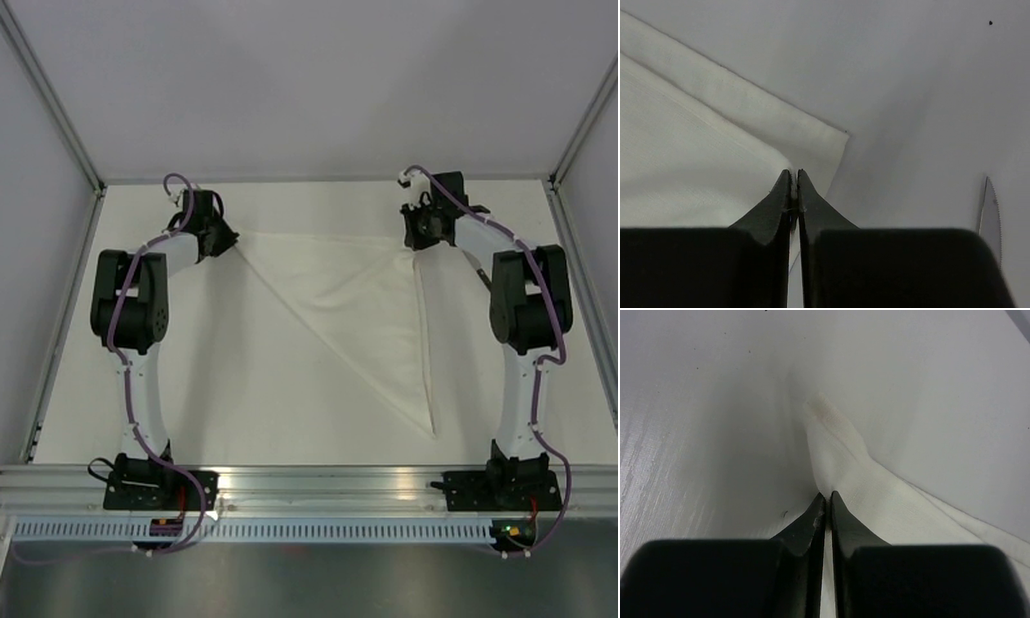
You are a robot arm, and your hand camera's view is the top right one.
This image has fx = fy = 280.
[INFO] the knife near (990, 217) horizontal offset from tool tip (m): right by 0.12
